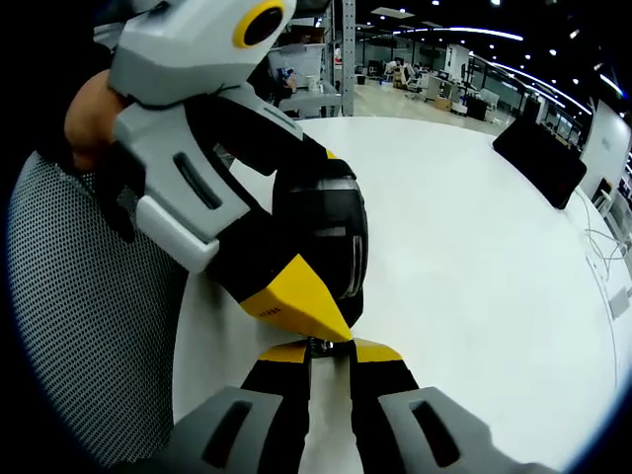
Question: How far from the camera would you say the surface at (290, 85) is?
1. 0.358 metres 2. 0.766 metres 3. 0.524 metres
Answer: 2. 0.766 metres

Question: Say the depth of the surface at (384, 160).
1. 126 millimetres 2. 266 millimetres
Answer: 2. 266 millimetres

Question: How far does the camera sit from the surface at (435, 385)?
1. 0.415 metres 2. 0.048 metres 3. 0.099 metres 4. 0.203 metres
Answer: 3. 0.099 metres

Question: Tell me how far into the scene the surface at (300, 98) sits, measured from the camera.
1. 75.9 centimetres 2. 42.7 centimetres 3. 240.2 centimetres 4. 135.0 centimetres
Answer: 1. 75.9 centimetres

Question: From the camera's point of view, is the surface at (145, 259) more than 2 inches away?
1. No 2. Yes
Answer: 2. Yes

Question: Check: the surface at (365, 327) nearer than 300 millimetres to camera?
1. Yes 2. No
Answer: 1. Yes

